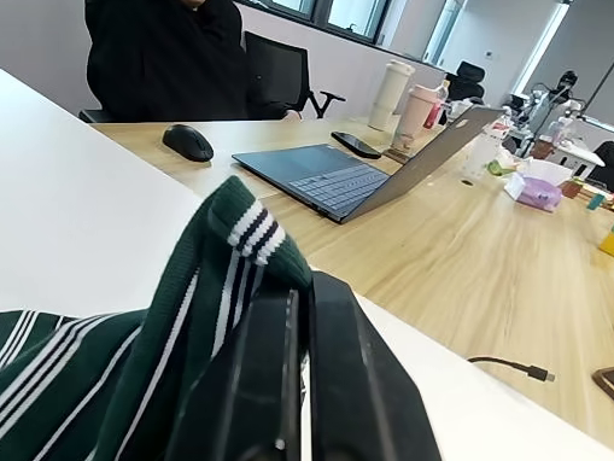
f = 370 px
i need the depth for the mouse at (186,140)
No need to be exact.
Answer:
636mm
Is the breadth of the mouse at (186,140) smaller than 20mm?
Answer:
nope
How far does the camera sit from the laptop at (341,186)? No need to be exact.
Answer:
688mm
